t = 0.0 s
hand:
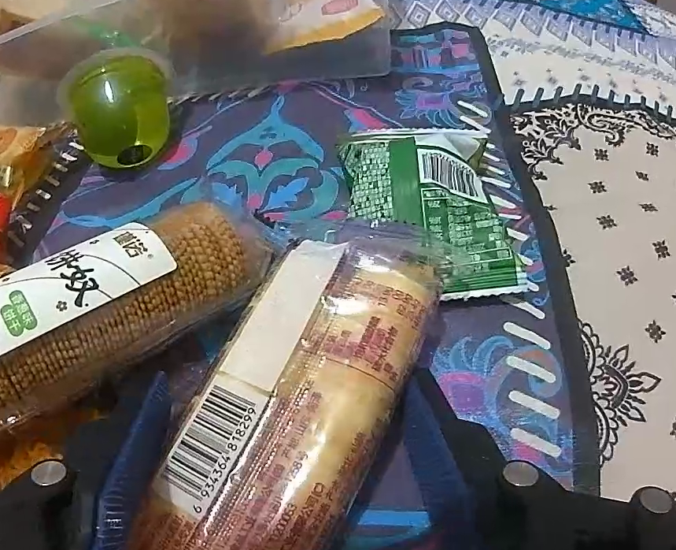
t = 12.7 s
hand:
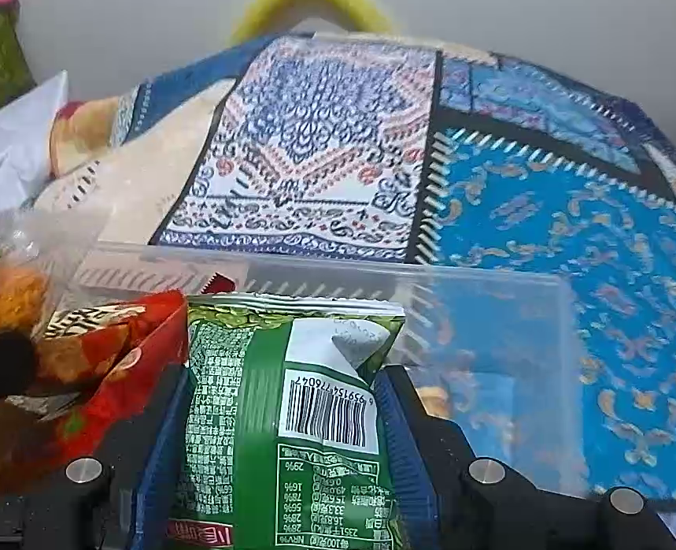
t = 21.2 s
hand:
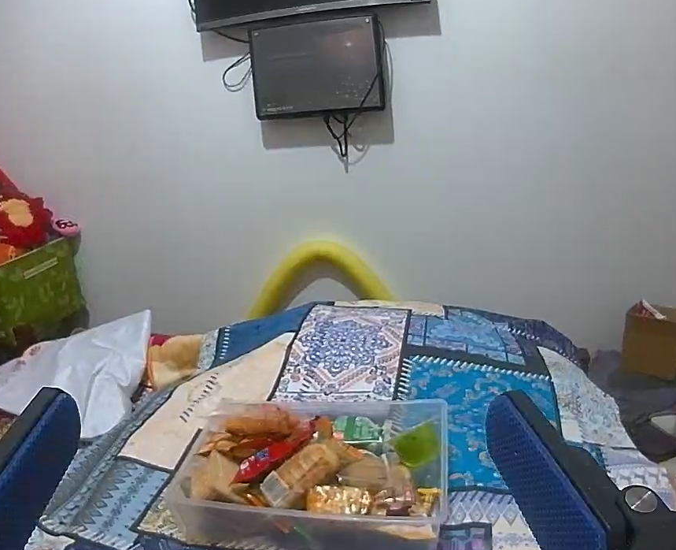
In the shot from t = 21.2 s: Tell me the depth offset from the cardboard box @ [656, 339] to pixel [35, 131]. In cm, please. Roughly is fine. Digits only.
46

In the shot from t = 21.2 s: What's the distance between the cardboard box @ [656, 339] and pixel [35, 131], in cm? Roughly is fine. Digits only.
230

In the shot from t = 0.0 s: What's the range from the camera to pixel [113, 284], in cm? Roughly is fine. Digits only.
11

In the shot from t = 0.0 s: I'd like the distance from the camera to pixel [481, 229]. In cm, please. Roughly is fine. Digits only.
14

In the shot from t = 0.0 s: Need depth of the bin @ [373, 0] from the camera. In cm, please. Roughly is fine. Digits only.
19

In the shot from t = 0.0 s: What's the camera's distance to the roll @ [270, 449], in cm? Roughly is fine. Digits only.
9

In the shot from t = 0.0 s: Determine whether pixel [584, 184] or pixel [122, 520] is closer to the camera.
pixel [122, 520]

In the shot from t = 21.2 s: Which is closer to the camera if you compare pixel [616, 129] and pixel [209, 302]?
pixel [616, 129]

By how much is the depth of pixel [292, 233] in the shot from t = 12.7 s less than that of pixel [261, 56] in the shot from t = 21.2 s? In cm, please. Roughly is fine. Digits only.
104

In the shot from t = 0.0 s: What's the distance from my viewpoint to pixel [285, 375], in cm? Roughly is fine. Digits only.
10

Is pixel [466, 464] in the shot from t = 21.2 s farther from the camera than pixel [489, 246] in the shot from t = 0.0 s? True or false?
true

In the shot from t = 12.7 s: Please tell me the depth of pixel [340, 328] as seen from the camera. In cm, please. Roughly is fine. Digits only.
11

